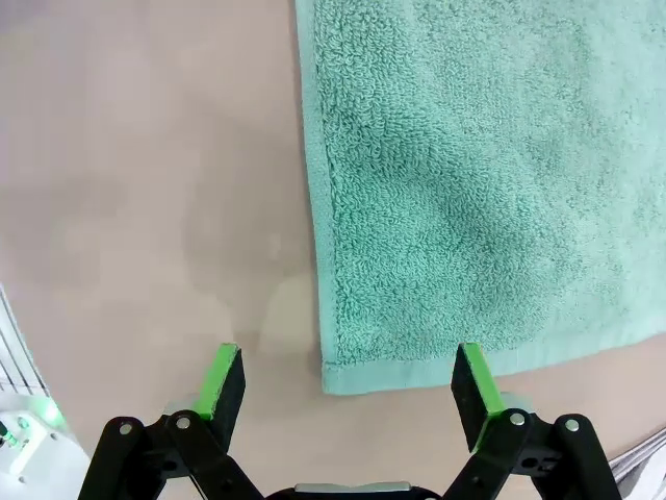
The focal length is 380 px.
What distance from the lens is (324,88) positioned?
0.12 meters

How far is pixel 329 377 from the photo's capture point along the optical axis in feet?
0.53

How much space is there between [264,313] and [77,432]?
0.499 ft

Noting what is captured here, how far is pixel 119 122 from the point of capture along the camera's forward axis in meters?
0.12

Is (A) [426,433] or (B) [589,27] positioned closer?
(B) [589,27]

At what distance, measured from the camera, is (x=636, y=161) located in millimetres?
137

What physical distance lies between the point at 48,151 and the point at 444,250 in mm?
164

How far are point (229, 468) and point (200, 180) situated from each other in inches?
3.70

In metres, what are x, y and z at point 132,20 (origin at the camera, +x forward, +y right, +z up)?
(0.101, -0.072, 0.084)

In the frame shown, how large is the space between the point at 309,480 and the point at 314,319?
11.4 centimetres

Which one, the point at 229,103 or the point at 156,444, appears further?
the point at 229,103

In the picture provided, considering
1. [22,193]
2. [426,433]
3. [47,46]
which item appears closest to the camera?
[47,46]

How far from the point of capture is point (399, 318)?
0.15m

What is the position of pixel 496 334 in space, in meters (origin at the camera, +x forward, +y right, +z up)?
(0.163, 0.076, -0.037)

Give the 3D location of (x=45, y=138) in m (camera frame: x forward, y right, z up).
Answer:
(0.112, -0.114, 0.047)

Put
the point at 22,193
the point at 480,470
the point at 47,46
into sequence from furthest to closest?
the point at 22,193 > the point at 47,46 > the point at 480,470

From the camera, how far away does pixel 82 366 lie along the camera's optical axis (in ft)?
0.50

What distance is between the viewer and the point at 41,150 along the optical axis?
11.4 centimetres

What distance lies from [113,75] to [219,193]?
61mm

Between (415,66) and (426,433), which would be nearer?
(415,66)

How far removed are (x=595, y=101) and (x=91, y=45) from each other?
0.20 meters

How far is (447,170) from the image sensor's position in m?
0.13

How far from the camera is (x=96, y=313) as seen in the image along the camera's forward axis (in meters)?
0.14
